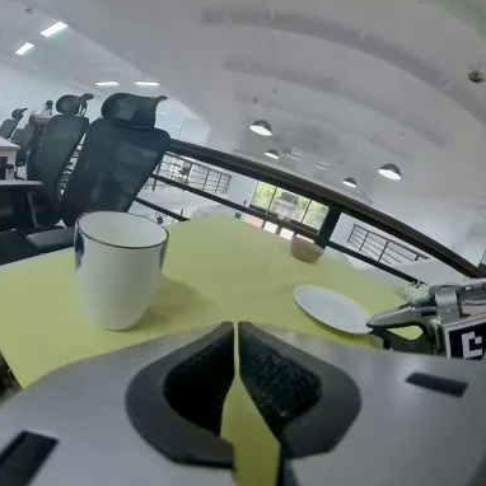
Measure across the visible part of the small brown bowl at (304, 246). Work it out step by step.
True size ~ 9.6 cm
Opposite edges: (290, 243), (319, 257)
Apparent size = sqrt((319 - 290)**2 + (257 - 243)**2) = 32 px
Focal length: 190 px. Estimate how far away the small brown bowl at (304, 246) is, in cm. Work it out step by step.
Distance = focal length * true size / apparent size = 190 * 9.6 / 32 = 57.0 cm
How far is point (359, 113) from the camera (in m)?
3.42
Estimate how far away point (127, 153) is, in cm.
67.5
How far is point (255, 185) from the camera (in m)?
6.59
